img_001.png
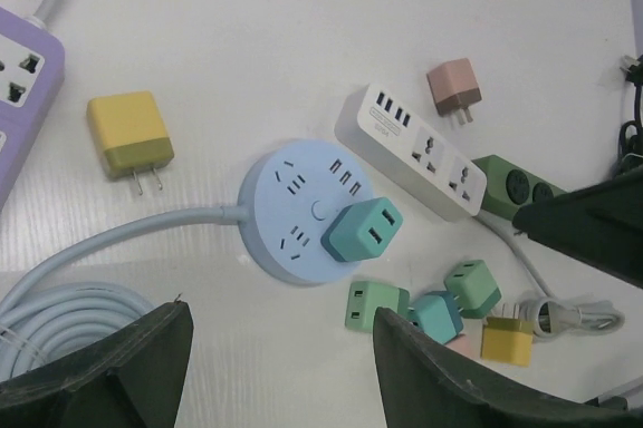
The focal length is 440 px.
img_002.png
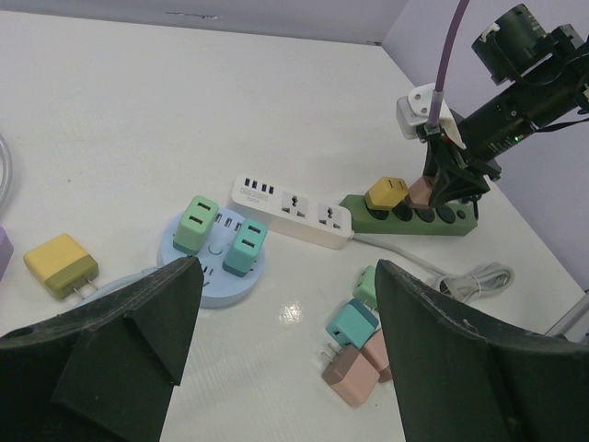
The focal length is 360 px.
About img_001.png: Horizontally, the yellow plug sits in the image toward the right.
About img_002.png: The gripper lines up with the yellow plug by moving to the left.
